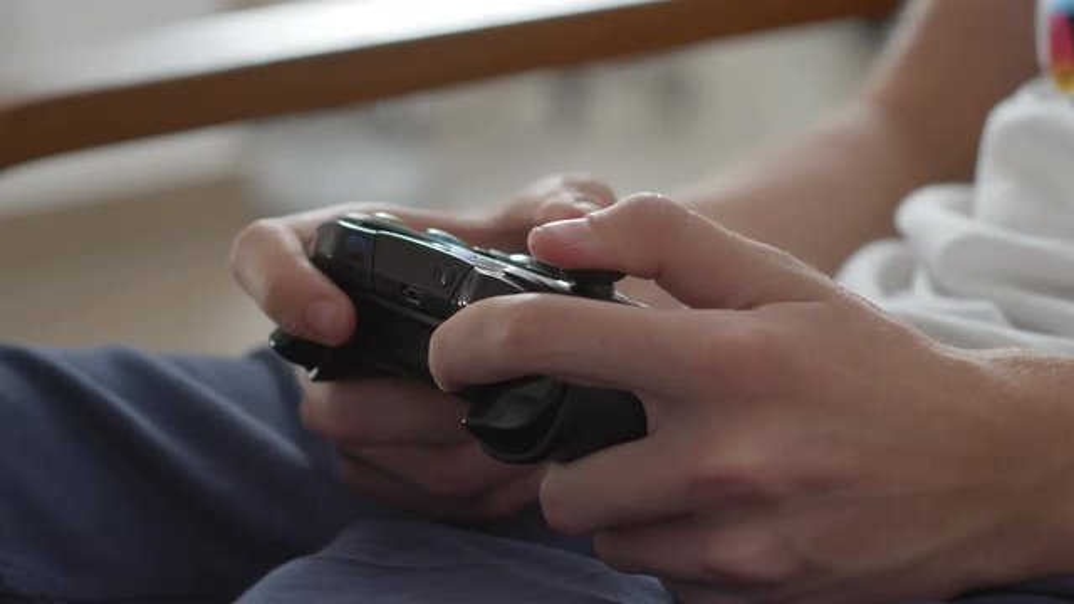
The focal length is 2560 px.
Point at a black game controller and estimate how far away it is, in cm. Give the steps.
Location: (428, 297)
Edge pixels: (311, 247), (643, 435)
Apparent size = sqrt((643 - 311)**2 + (435 - 247)**2) = 382 px
Physical size ~ 11.5 cm
Depth = focal length * physical size / apparent size = 2560 * 11.5 / 382 = 77.1 cm
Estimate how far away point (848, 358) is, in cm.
71.9
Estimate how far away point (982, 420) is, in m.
0.741
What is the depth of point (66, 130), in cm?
106.1
